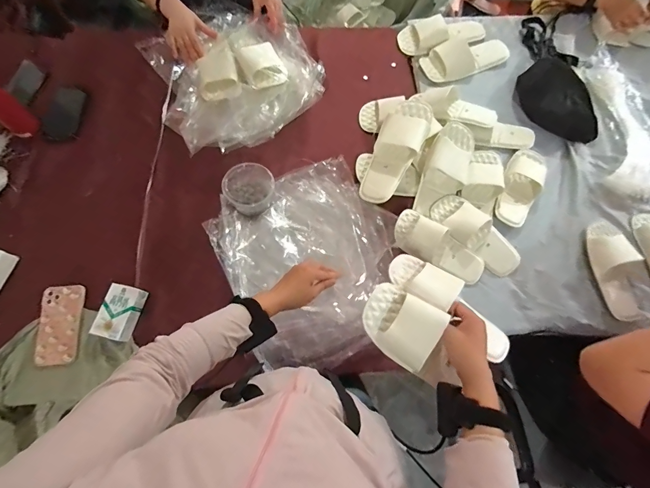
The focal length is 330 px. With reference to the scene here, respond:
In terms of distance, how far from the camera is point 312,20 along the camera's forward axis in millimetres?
1220

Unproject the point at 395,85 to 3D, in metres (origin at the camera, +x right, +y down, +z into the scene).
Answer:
(0.198, -0.447, 0.920)

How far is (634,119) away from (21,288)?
1.512 meters

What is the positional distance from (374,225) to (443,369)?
1.168 feet

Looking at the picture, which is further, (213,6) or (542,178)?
(213,6)

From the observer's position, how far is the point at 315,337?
690 millimetres

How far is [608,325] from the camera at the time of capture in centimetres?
71.6

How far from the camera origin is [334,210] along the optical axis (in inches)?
30.65

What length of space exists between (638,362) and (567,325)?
23.2 centimetres

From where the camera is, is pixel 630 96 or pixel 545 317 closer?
pixel 545 317

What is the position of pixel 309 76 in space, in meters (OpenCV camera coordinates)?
(-0.040, -0.433, 0.844)

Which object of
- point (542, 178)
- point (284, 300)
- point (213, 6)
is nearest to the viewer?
point (284, 300)

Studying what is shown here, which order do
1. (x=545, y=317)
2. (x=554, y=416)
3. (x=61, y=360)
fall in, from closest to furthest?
(x=61, y=360), (x=545, y=317), (x=554, y=416)

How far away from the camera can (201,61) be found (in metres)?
0.874

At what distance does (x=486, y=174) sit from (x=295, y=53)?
0.597 metres

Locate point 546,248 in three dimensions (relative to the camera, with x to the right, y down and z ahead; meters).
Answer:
(0.523, 0.011, 0.769)

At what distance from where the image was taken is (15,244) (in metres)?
0.716

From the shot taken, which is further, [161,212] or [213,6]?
[213,6]

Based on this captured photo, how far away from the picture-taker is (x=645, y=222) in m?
0.769

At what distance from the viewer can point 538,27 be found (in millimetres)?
955

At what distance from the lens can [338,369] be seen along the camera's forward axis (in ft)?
2.256

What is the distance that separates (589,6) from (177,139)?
48.37 inches

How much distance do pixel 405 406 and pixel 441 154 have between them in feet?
2.821
